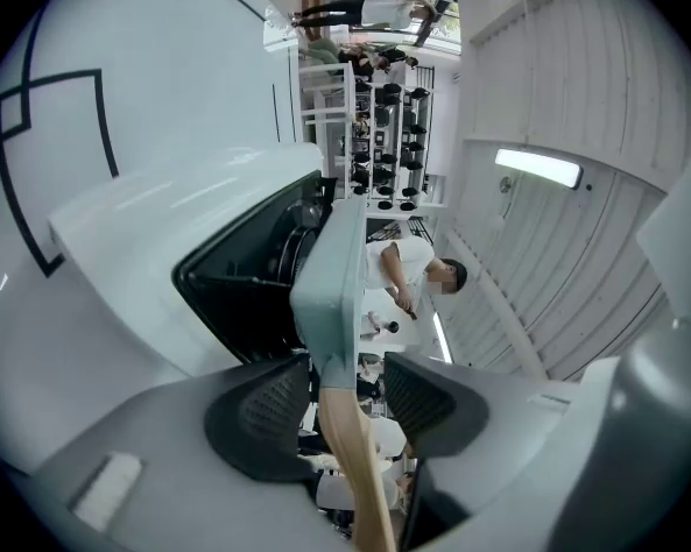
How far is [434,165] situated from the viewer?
311.4 centimetres

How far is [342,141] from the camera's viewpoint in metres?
2.905

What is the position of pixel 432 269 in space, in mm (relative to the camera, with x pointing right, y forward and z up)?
(600, 1125, 42)

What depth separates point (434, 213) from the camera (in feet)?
11.082

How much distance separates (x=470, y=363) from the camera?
2.530 meters

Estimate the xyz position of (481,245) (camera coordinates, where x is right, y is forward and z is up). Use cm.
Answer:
(231.2, 248.6, 51.4)

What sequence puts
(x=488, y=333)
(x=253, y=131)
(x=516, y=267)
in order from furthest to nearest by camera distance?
(x=488, y=333), (x=516, y=267), (x=253, y=131)

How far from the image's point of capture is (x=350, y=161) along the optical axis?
2.728 m

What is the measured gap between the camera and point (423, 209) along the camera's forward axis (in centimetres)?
334.5

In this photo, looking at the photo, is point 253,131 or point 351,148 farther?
point 351,148

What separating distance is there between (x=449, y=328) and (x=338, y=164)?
4.260m

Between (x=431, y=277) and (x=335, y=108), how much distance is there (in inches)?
81.74

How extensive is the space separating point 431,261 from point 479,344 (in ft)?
7.890

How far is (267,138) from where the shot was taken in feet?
0.709

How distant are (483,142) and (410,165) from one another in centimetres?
140.1

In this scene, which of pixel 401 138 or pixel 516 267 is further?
pixel 401 138

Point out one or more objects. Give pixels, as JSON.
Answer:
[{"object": "pan", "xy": [332, 278]}, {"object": "handle", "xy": [358, 474]}]

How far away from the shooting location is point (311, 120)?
2208 mm
